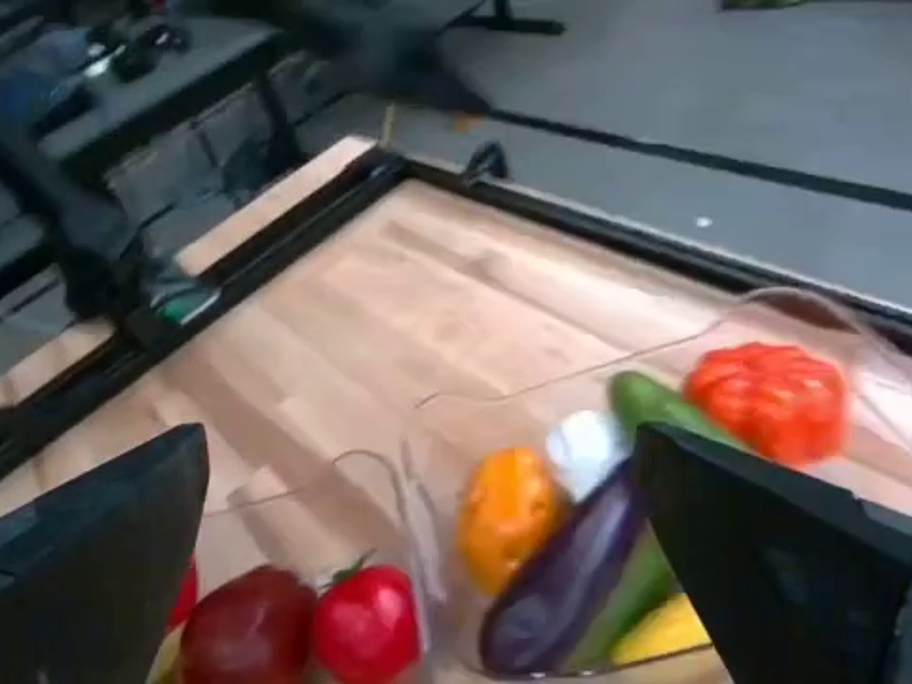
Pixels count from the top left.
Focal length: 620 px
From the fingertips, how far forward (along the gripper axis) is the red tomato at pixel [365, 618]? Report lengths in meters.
Approximately 0.168 meters
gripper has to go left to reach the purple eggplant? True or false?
False
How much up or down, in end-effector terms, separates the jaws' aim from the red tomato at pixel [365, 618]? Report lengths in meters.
Down 0.203 meters
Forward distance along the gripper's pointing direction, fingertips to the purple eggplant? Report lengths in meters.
Approximately 0.153 meters
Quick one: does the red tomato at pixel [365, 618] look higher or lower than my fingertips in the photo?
Lower
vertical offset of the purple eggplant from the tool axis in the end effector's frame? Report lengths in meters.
Down 0.163 meters
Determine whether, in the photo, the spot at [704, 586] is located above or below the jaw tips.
Below
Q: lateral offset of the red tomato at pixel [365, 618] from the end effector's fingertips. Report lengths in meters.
Left 0.015 meters
